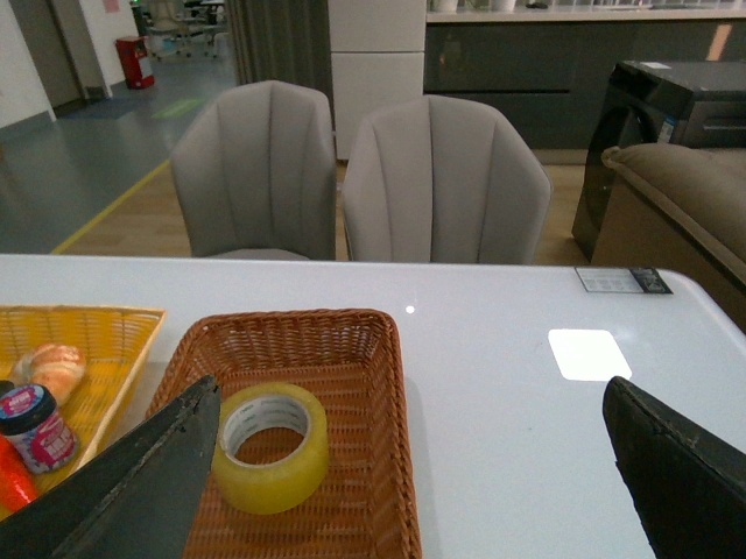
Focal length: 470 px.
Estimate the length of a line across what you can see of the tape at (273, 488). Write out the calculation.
Real size ≈ 12.3 cm
Edge pixels: (271, 383), (271, 512)
Size in pixels = 512 - 383 = 129 px
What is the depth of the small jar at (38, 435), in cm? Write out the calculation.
Real size ≈ 8.7 cm
Edge pixels: (12, 390), (57, 468)
Size in pixels = √((57 - 12)² + (468 - 390)²) = 90 px
Distance = focal length · real size / size in pixels = 470 · 8.7 / 90 = 45.4 cm
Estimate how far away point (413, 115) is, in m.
1.017
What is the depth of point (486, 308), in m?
0.705
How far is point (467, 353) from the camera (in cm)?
61.2
